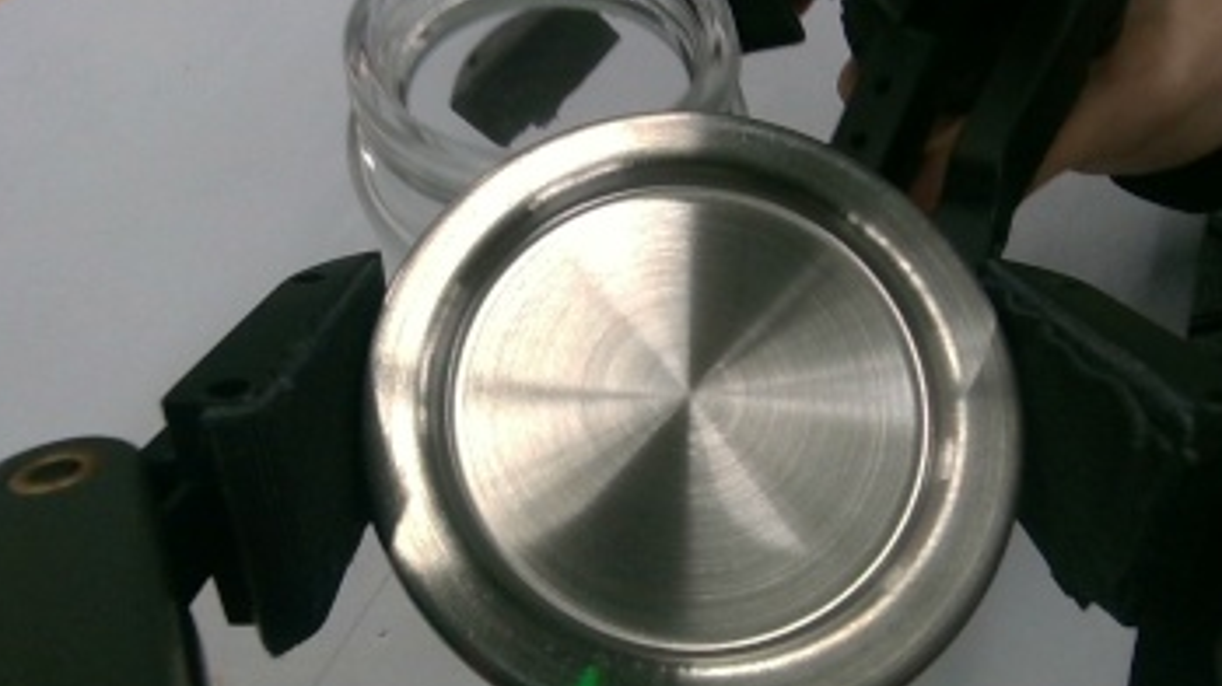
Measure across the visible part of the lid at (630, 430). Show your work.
True size ~ 7.0 cm
Edge pixels: (376, 430), (1017, 430)
Size in pixels = 1017 - 376 = 641 px
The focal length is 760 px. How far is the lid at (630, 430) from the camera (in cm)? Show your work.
Depth = focal length * true size / size in pixels = 760 * 7.0 / 641 = 8.3 cm
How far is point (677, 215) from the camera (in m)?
0.090
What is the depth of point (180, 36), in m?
0.329
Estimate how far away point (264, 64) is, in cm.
32.2
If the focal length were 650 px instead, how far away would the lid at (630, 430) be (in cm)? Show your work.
Depth = focal length * true size / size in pixels = 650 * 7.0 / 641 = 7.1 cm
